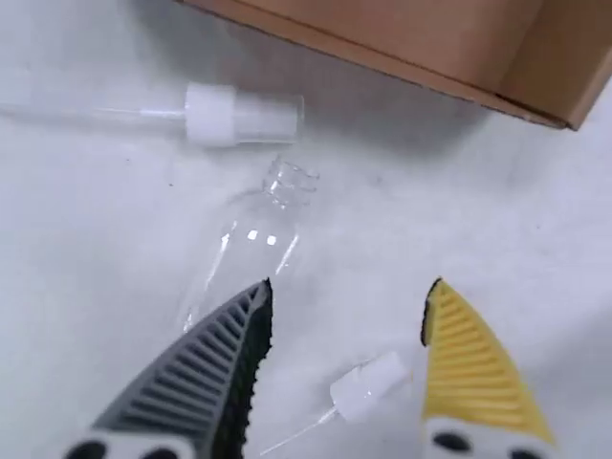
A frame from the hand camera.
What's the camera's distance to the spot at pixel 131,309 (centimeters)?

21.9 cm, roughly.

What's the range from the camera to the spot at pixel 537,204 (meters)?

The depth is 0.191 m.

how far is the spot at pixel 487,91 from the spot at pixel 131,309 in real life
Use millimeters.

Just about 192 mm.

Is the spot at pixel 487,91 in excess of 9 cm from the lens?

Yes

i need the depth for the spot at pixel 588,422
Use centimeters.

Estimated at 23.2 cm.

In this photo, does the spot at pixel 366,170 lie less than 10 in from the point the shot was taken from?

Yes

